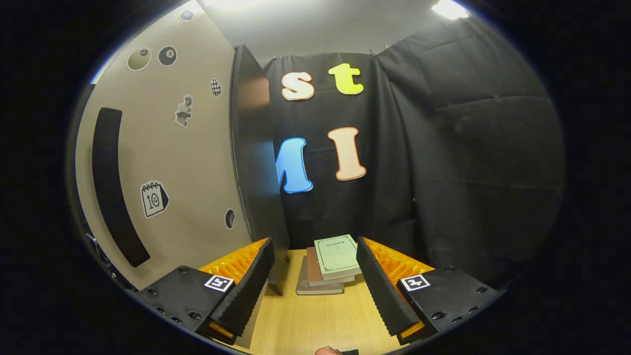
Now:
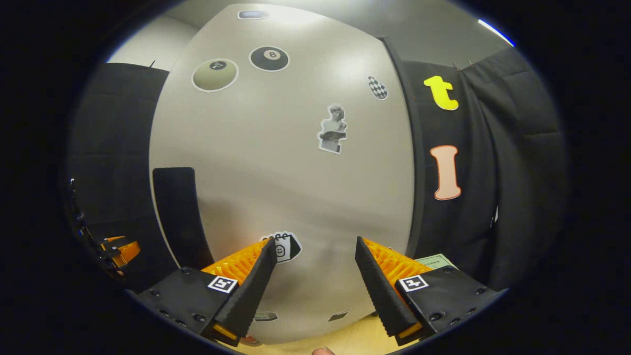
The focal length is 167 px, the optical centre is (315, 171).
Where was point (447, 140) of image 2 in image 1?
[347, 122]
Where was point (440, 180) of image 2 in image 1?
[339, 161]
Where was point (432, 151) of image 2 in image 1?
[329, 134]
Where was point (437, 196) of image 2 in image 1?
[339, 176]
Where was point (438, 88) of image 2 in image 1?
[343, 75]
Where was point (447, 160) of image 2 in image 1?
[346, 141]
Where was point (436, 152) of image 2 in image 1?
[334, 135]
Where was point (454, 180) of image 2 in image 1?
[356, 160]
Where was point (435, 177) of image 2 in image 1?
[335, 159]
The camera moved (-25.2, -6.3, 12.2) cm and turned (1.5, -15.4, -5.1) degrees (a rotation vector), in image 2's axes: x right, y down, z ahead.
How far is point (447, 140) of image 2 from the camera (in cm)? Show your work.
In image 1: (347, 122)
Lens distortion: too large to triangulate
Depth ≈ 61.9 cm
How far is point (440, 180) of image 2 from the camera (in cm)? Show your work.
In image 1: (339, 161)
Lens distortion: too large to triangulate
Depth ≈ 62.8 cm
